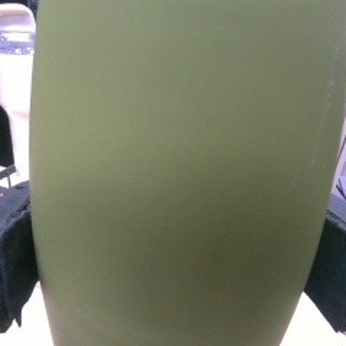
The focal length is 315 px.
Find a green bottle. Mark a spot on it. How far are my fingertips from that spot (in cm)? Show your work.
Where the fingertips would meet: pixel (158, 191), depth ≈ 11.2 cm
Green bottle: pixel (189, 166), depth ≈ 5.3 cm
Forward = object depth - fingertip depth = 5.3 - 11.2 = -5.9 cm
Right of the fingertips ≈ 0.1 cm
Down from the fingertips ≈ -0.8 cm
Straight-line distance = sqrt(forward^2 + right^2 + down^2) = sqrt((-5.9)^2 + 0.1^2 + (-0.8)^2) = 6.0 cm
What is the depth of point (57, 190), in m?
0.061
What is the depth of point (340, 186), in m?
1.445
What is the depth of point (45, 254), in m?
0.071
